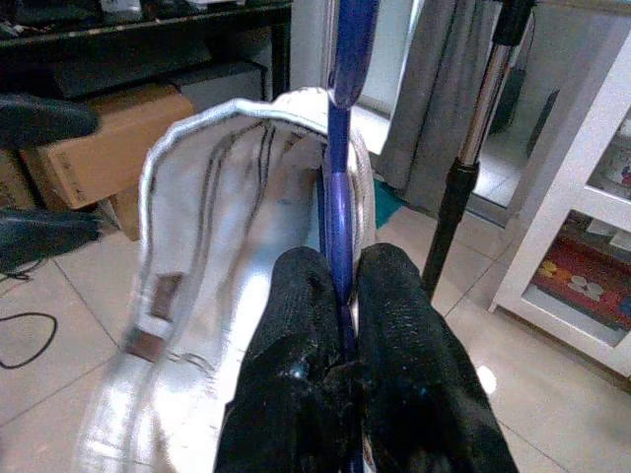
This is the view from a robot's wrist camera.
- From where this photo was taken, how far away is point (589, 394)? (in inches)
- Approx. 37.0in
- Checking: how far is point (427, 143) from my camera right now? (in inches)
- Approx. 48.6in
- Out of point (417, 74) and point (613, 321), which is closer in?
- Point (613, 321)
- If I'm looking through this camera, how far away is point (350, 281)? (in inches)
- Approx. 3.4in
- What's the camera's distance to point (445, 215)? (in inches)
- Approx. 18.8in
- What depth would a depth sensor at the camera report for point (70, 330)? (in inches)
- Approx. 41.9in
